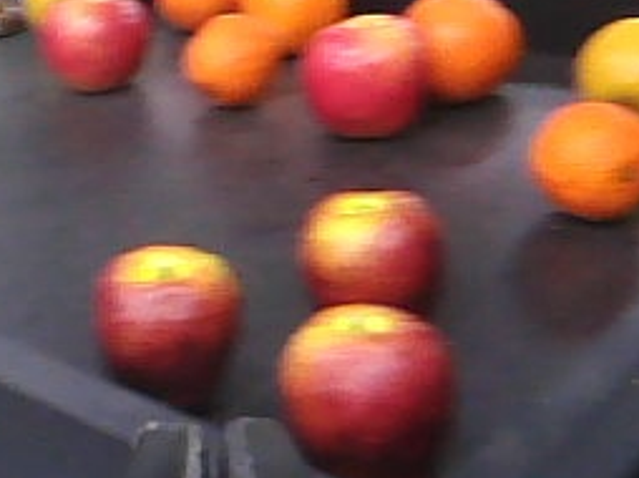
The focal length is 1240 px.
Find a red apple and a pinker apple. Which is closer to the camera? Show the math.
Red apple: pixel (167, 300), depth ~ 57.9 cm
Pinker apple: pixel (94, 36), depth ~ 107.4 cm
Compare the depths: 57.9 < 107.4
Closer: red apple
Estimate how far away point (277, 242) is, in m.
0.788
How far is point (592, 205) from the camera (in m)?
0.750
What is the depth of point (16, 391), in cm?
51.1
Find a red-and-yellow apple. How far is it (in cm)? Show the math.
Pixel: (363, 69)
Endpoints: (300, 75), (426, 75)
Apparent span = 426 - 300 = 126 px
Real span ~ 9.2 cm
Distance = focal length * real span / apparent span = 1240 * 9.2 / 126 = 90.5 cm
